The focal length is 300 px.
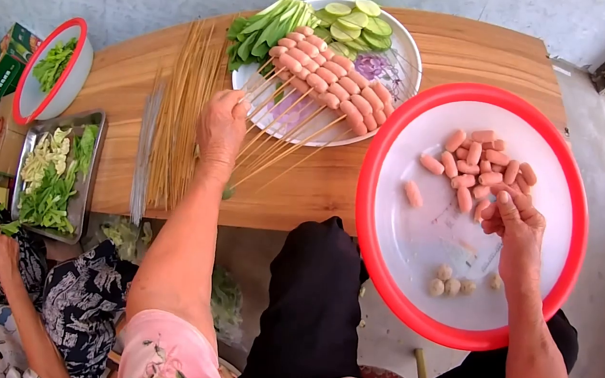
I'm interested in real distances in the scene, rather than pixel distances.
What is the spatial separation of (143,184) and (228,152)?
298mm

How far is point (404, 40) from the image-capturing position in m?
0.510

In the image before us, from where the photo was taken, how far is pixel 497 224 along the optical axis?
0.329 metres

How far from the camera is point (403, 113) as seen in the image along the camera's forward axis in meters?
0.366

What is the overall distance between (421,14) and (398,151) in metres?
0.342

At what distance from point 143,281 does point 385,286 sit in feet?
0.895

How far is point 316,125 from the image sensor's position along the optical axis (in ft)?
1.632

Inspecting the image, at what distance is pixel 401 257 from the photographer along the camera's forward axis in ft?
1.429

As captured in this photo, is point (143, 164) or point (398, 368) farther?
point (398, 368)

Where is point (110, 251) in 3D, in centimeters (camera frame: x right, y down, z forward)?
(-34.8, 10.4, 44.3)

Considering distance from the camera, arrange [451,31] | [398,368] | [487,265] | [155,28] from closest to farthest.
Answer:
[487,265], [451,31], [398,368], [155,28]

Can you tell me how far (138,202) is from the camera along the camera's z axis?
1.807ft

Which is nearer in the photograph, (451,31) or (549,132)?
(549,132)

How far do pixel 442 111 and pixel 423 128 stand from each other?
0.158ft

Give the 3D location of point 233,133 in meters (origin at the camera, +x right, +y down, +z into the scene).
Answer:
(-0.093, -0.076, 0.388)

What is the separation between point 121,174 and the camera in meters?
0.580

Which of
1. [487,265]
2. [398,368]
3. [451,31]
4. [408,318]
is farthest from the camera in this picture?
[398,368]

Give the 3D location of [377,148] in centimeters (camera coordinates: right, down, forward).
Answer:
(9.5, -5.2, 36.6)

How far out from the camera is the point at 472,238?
43.1 centimetres

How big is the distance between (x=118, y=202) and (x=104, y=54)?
1.619 feet

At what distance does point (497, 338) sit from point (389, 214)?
25.0 centimetres

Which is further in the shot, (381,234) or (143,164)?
(143,164)

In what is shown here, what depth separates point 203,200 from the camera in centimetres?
33.6
